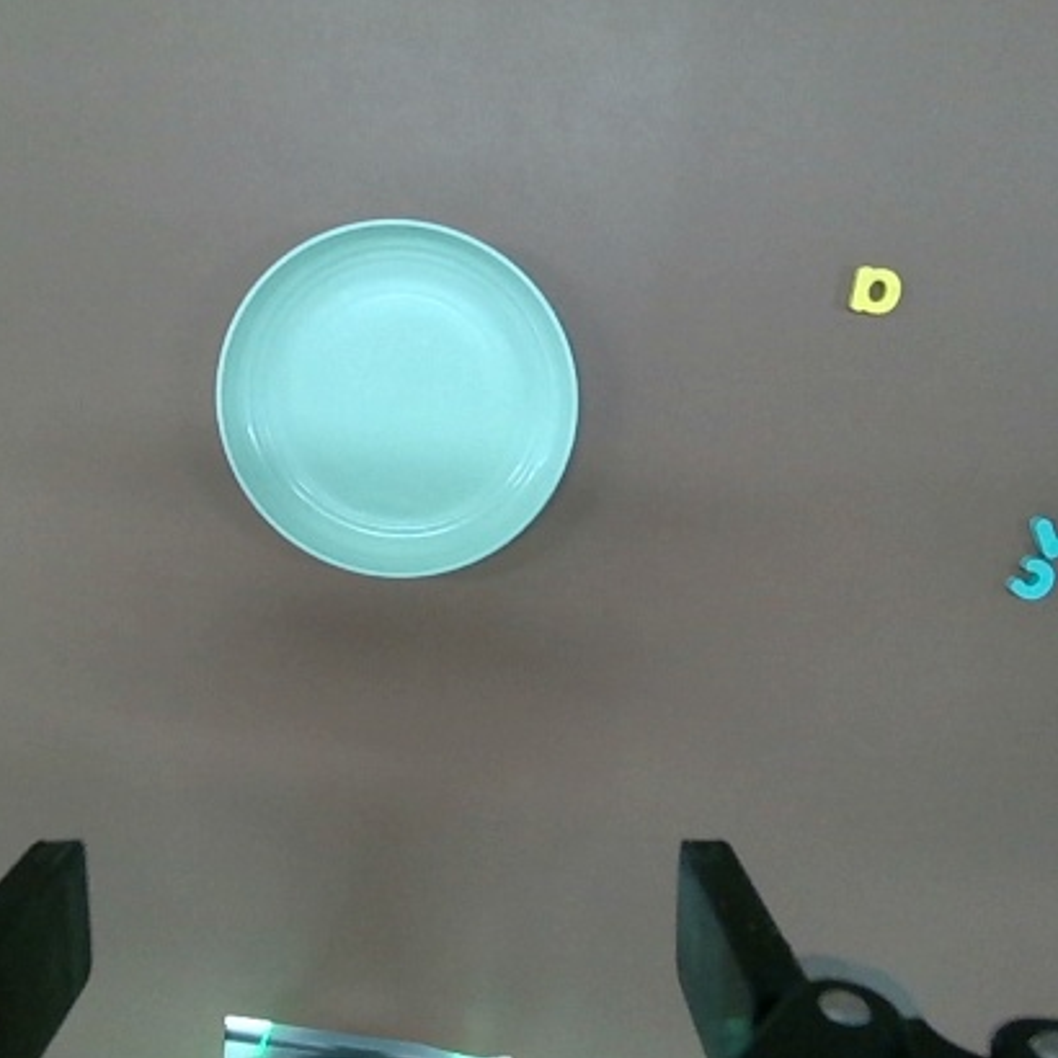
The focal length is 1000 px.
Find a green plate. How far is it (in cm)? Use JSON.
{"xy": [396, 396], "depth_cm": 56.3}
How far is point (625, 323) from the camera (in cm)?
55.7
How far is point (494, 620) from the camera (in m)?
0.601
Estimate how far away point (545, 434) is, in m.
0.557
